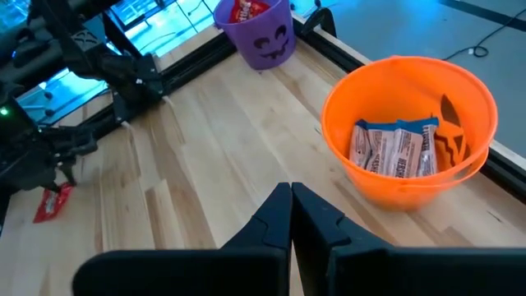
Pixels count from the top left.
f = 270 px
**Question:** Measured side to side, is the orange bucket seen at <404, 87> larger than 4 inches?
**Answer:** yes

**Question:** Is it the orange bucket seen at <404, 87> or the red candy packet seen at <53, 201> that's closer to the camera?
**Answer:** From the camera's viewpoint, the closer of the orange bucket seen at <404, 87> and the red candy packet seen at <53, 201> is the orange bucket.

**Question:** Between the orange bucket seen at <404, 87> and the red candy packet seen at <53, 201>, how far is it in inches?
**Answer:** The estimated distance from the orange bucket seen at <404, 87> to the red candy packet seen at <53, 201> is 25.3 inches.

